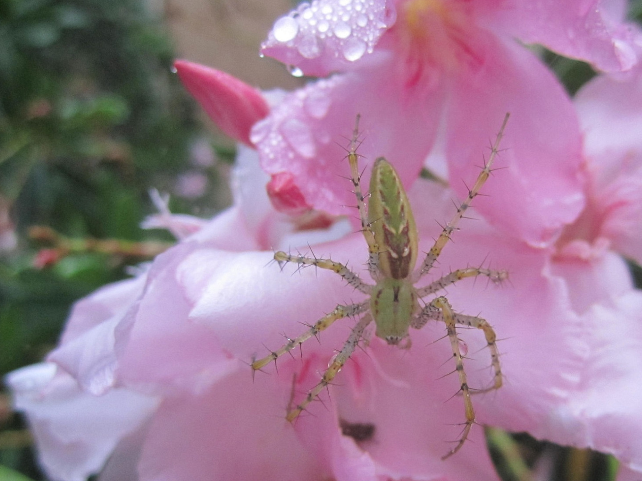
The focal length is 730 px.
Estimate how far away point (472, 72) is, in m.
0.090
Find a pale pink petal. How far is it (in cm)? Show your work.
Pixel: (522, 146)
Opposite edges: (489, 43), (544, 244)
Apparent size = √((544 − 489)² + (244 − 43)²) = 208 px
True size ≈ 2.5 cm
Distance from the camera = focal length × true size ÷ apparent size = 730 × 2.5 ÷ 208 = 8.8 cm
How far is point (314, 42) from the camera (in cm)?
7.6
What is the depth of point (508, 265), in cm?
8.6
